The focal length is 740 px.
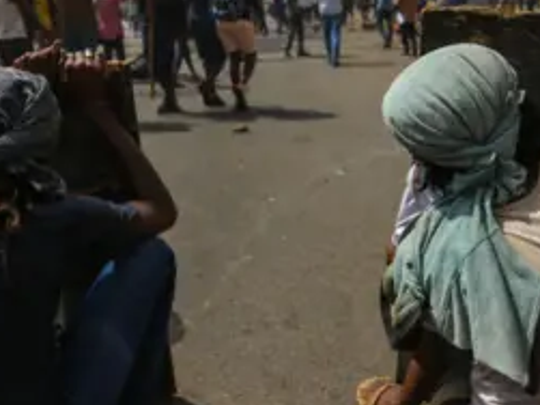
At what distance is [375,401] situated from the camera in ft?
8.02

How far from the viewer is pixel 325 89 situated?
31.0ft

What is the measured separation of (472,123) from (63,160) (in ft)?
4.38

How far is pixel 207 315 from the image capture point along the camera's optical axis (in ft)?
10.8

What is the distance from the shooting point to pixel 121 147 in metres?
2.09

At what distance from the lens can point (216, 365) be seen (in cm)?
290

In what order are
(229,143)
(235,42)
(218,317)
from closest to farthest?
1. (218,317)
2. (229,143)
3. (235,42)

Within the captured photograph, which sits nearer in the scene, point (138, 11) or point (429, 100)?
point (429, 100)

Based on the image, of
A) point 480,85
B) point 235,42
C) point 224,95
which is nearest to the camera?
point 480,85

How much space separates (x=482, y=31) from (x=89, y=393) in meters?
1.52

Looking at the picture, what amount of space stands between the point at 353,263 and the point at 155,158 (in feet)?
8.94

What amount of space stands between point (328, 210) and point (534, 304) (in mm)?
3226

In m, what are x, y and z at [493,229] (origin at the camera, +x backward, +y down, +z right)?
(-1.47, 0.05, 0.44)

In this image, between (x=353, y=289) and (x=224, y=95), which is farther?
(x=224, y=95)

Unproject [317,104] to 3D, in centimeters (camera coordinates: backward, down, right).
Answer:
(-832, -111, 54)

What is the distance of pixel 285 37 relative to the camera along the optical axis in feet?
67.9

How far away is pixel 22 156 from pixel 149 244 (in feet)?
1.78

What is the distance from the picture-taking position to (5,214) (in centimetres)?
152

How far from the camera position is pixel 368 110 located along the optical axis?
25.3 feet

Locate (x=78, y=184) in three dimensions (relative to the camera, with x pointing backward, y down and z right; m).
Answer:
(-2.34, -0.06, -0.60)

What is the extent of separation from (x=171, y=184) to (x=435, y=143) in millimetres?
3936

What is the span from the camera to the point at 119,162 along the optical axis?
7.03 feet

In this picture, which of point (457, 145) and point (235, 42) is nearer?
point (457, 145)
